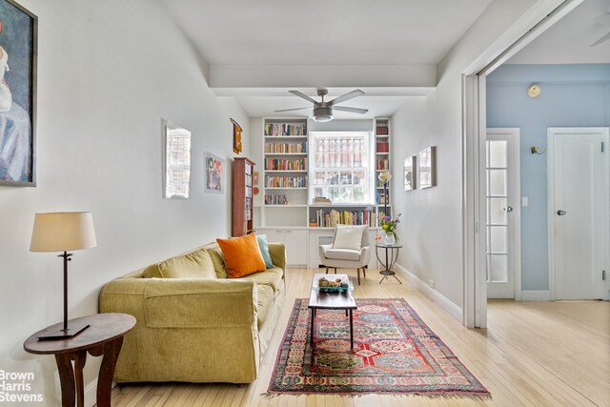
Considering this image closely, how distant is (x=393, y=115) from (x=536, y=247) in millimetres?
3277

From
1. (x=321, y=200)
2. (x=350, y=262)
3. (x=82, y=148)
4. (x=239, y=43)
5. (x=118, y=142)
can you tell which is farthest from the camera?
(x=321, y=200)

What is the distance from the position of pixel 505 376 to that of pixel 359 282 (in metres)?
2.67

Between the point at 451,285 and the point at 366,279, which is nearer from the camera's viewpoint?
the point at 451,285

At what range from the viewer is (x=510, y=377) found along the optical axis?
2199 mm

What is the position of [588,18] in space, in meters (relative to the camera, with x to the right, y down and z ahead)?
(2.45, -1.60, 2.80)

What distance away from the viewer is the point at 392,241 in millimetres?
5113

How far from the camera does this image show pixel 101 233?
2010 millimetres

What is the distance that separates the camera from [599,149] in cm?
393

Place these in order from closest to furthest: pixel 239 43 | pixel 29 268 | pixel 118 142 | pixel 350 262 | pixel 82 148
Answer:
pixel 29 268, pixel 82 148, pixel 118 142, pixel 239 43, pixel 350 262

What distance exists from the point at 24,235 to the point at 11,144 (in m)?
0.41

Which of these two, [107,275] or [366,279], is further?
[366,279]

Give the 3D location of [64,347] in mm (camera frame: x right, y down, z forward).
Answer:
(-993, 594, 1336)

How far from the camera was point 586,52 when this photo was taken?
3.41 metres

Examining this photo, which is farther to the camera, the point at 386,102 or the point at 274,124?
the point at 274,124

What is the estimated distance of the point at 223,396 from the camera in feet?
6.61

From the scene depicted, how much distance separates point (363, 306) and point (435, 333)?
2.95ft

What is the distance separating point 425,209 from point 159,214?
10.8 feet

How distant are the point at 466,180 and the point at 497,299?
1.85 metres

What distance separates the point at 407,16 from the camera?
299 cm

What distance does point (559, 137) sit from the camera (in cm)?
396

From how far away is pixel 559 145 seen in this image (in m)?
3.96

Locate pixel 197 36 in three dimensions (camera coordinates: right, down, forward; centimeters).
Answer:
(-111, -173, 337)
